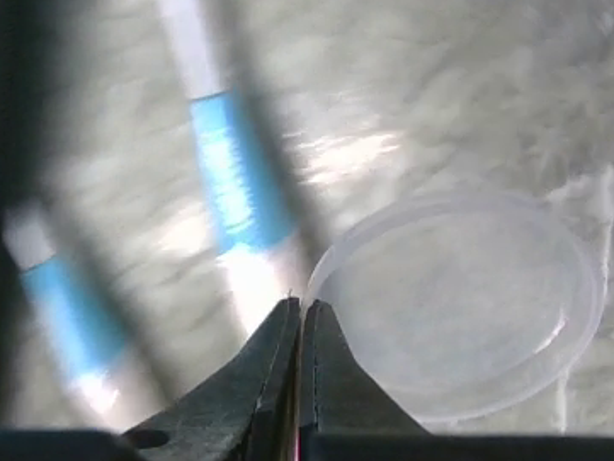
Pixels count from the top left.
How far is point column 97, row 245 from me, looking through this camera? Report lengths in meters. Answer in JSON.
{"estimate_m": 0.247}
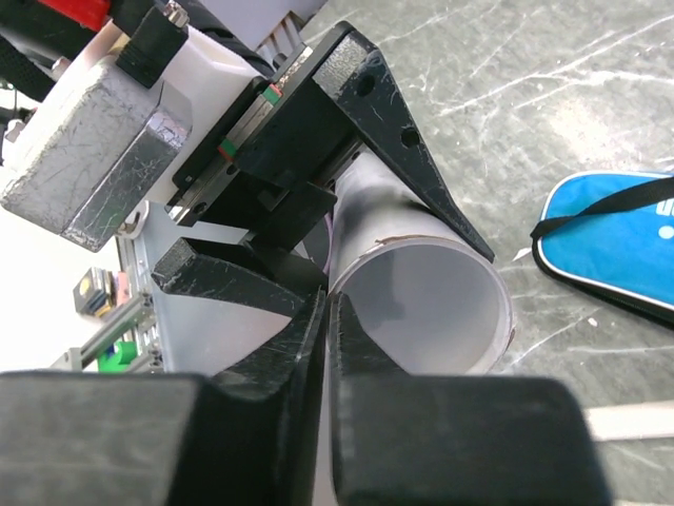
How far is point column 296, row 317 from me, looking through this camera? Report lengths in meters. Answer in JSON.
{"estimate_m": 0.115}
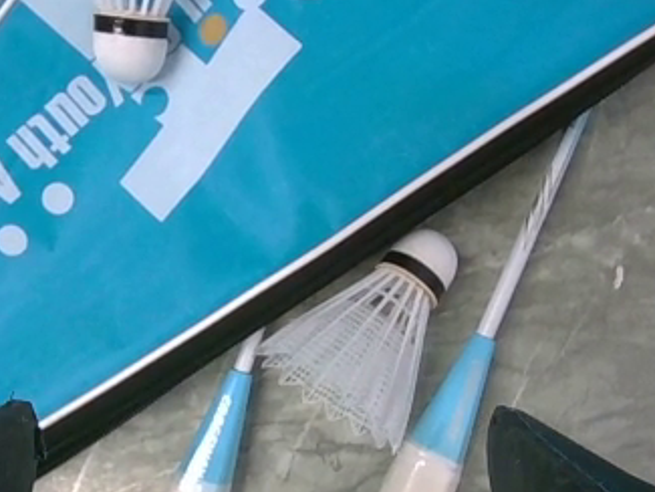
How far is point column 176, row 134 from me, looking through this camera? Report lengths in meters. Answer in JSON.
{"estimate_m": 0.301}
